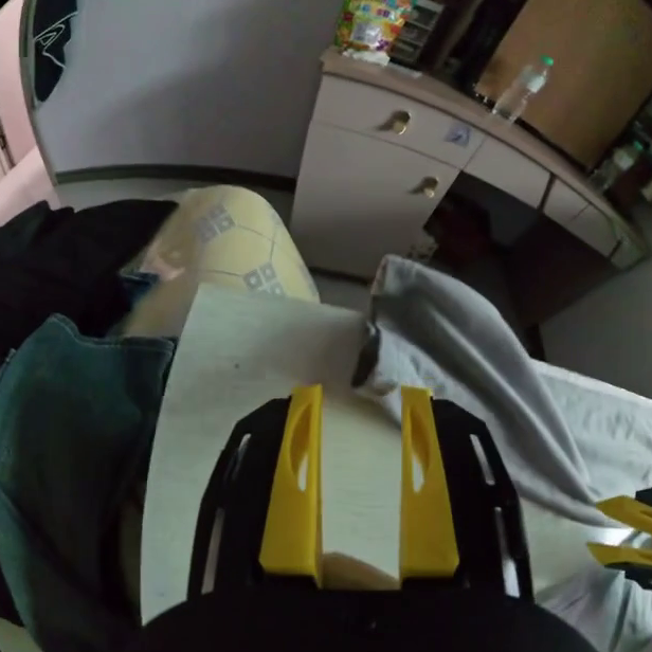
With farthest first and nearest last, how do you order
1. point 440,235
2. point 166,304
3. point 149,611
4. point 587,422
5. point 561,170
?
point 440,235
point 561,170
point 166,304
point 587,422
point 149,611

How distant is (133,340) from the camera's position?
1.117ft

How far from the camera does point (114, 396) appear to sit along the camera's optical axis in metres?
0.297

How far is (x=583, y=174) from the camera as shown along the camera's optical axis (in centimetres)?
67.8

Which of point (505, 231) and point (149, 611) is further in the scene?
point (505, 231)

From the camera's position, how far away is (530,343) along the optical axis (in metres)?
1.239

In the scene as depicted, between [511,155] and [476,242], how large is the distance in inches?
25.91

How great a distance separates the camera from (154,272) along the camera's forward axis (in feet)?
1.352

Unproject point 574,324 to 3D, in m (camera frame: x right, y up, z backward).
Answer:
(1.069, 0.062, -1.009)

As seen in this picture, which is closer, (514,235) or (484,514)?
(484,514)

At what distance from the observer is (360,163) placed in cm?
71.7

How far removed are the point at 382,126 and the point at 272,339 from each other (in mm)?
654

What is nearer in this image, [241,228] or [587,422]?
[587,422]

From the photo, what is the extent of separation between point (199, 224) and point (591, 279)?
1.345 m

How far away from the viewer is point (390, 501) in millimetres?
160

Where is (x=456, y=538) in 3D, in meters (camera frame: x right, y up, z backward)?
(0.030, -0.049, -0.052)

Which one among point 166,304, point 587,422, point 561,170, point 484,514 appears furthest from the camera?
point 561,170

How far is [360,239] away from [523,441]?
0.860m

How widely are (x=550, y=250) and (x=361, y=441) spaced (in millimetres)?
1468

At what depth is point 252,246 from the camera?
1.514 feet

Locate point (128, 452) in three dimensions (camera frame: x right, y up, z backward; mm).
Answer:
(-220, -122, -265)

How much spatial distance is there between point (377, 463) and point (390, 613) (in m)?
0.141

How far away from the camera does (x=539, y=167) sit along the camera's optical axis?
1.969 ft
